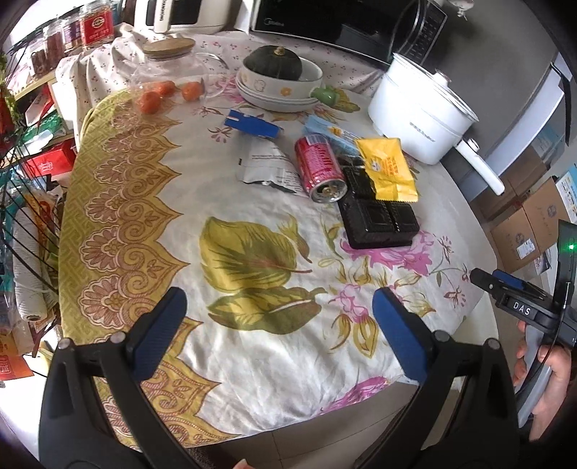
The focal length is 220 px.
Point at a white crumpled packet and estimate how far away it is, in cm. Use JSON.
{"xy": [271, 167], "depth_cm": 27.1}
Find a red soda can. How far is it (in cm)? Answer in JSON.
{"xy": [319, 167], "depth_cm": 25.3}
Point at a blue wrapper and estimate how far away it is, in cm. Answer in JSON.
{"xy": [252, 124], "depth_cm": 24.7}
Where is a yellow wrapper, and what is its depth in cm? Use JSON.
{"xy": [390, 169], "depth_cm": 26.7}
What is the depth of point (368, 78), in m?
0.47
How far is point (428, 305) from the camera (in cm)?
23.9
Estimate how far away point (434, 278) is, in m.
0.26
